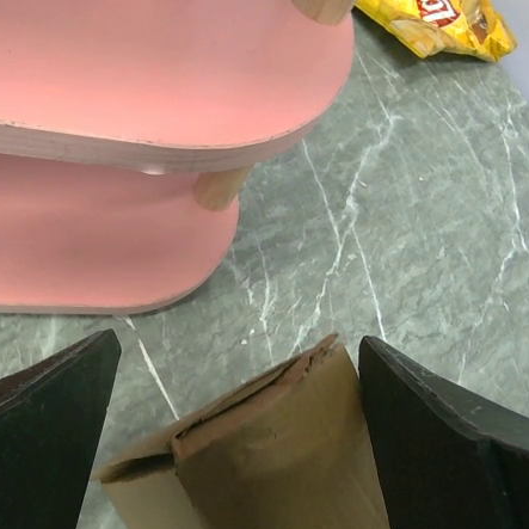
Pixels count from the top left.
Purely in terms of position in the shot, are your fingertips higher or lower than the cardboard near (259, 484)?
higher

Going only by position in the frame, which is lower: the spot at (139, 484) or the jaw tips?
the spot at (139, 484)

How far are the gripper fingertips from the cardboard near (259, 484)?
4.4 centimetres

